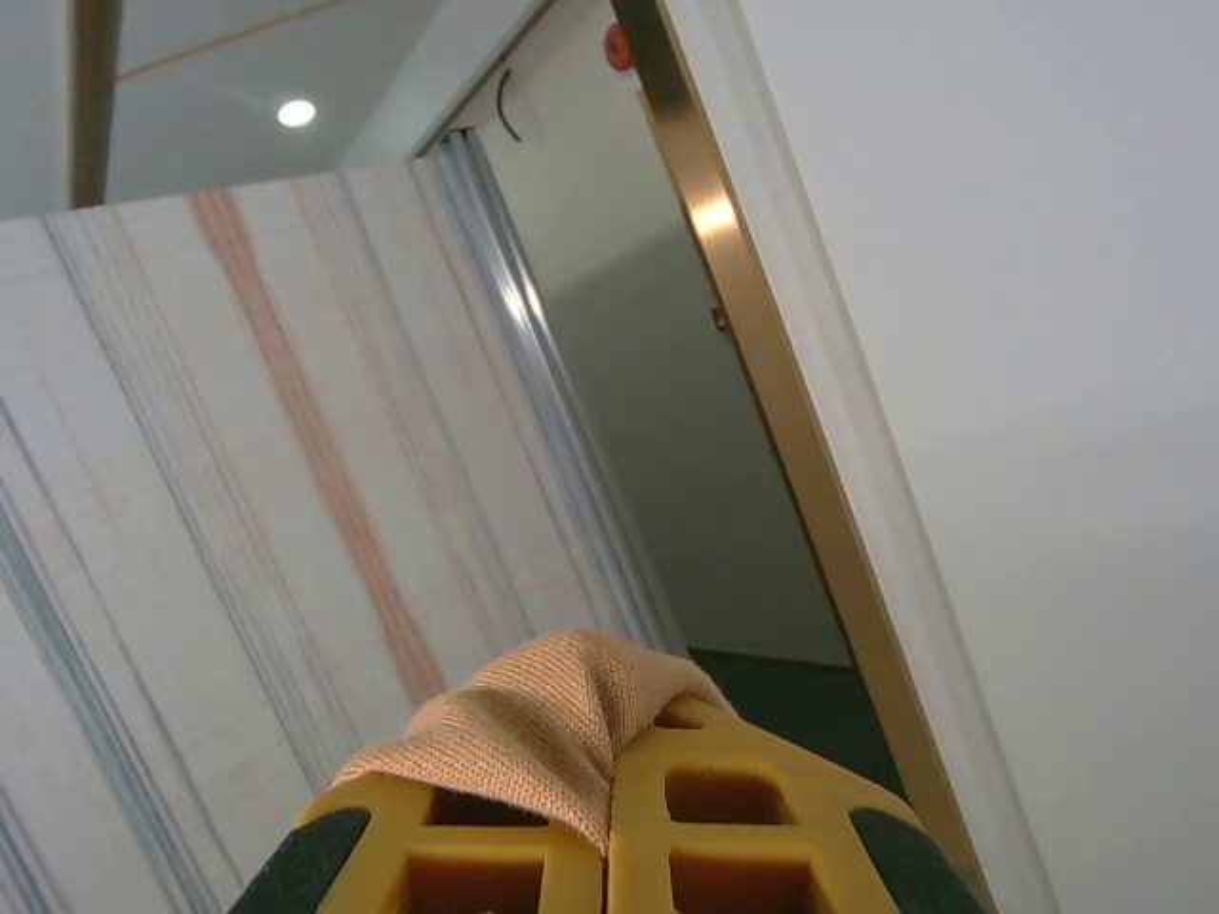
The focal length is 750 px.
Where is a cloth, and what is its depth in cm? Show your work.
Position in the image: (530, 734)
Edges: (517, 805), (562, 634)
Span in pixels = sqrt((562 - 517)^2 + (805 - 634)^2) = 177 px
Real span ≈ 1.7 cm
Depth = focal length * real span / span in pixels = 750 * 1.7 / 177 = 7.2 cm
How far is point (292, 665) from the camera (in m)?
0.622
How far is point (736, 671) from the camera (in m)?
3.133
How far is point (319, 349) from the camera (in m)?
0.669
